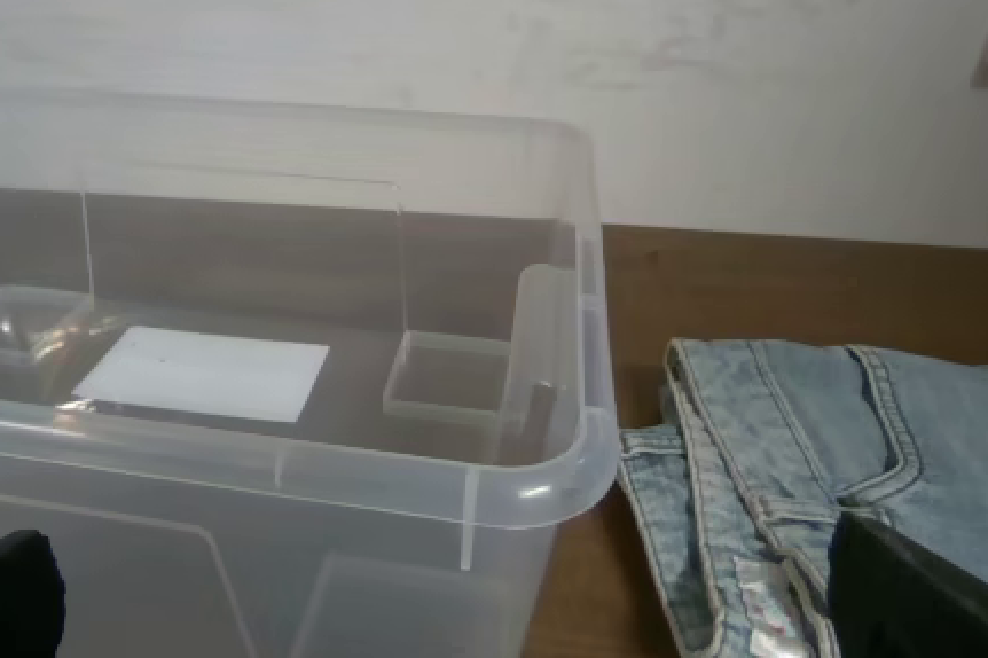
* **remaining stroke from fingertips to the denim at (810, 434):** 20.6cm
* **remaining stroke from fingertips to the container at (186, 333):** 32.4cm
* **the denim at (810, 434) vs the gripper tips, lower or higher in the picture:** higher
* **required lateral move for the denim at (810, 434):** right
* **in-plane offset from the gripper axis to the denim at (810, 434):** 17.7cm to the right and 12.3cm down
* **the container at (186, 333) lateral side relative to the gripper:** left
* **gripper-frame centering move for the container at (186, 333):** 13.8cm to the left and 13.4cm down
